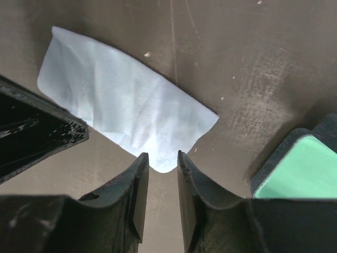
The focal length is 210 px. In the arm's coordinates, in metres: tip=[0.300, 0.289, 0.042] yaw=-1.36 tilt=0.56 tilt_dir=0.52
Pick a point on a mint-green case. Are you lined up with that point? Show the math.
Mint-green case: at (295, 168)
Spot straight below the gripper: (169, 141)
Gap right in the image ≈ 0.101 m
Gap up in the image ≈ -0.014 m
Image right, in the arm's axes = (cos(yaw), sin(yaw)) = (cos(-1.36), sin(-1.36)) = (0.209, -0.978)
Image up, in the arm's axes = (-sin(yaw), cos(yaw)) = (0.978, 0.209)
Move = gap right × image right + gap up × image up = 0.101 × (0.209, -0.978) + (-0.014) × (0.978, 0.209) = (0.007, -0.102) m
Goal = tip + move = (0.300, 0.289) + (0.007, -0.102) = (0.307, 0.187) m
Length of the move = √(0.007² + (-0.102)²) = 0.102 m
Lined up (within 0.02 m)? 0.102 ≥ 0.02, so no
